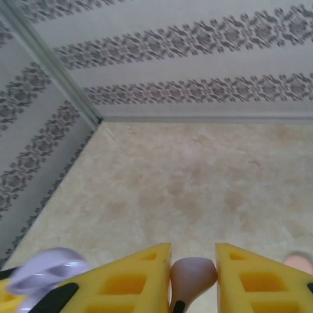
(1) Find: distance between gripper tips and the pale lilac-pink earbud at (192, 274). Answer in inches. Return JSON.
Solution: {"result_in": 0.3}
